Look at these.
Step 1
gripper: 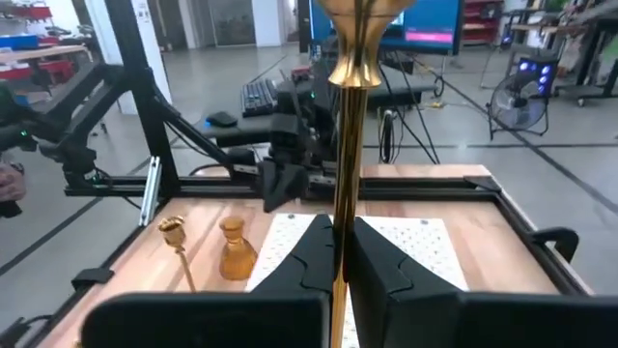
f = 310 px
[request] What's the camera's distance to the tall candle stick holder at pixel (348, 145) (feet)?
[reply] 0.3 feet.
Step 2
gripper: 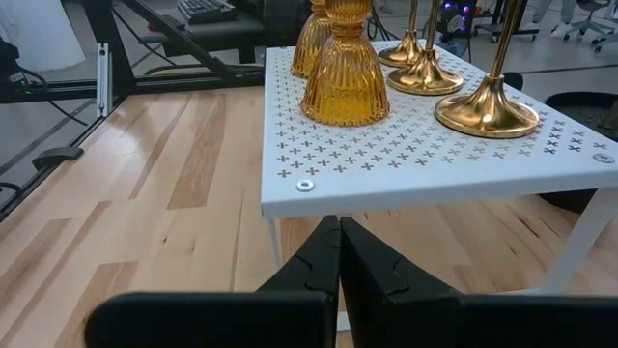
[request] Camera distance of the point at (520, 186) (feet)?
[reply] 0.5 feet.
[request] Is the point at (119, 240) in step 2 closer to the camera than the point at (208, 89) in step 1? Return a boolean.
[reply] True
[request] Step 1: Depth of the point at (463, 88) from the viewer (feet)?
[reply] 14.7 feet.
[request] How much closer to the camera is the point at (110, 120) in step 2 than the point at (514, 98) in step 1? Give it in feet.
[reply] 8.6 feet.
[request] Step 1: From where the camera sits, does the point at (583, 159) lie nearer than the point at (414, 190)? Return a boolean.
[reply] False
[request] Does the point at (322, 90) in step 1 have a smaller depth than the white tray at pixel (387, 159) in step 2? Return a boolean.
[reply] False
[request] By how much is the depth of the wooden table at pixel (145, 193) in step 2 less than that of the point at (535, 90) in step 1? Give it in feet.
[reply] 9.2 feet.
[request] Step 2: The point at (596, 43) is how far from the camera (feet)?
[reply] 12.6 feet.
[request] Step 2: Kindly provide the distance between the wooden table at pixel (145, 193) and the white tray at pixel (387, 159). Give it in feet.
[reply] 1.1 feet.
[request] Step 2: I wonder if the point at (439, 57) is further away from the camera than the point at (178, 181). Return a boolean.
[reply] False
